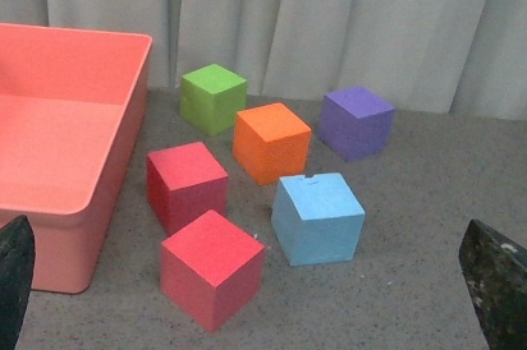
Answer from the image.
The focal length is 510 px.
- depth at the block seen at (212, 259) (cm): 39.0
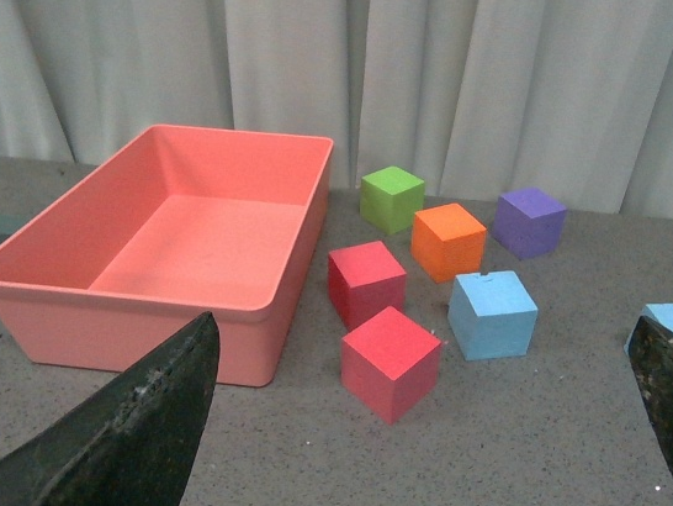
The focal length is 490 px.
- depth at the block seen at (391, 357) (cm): 39.0
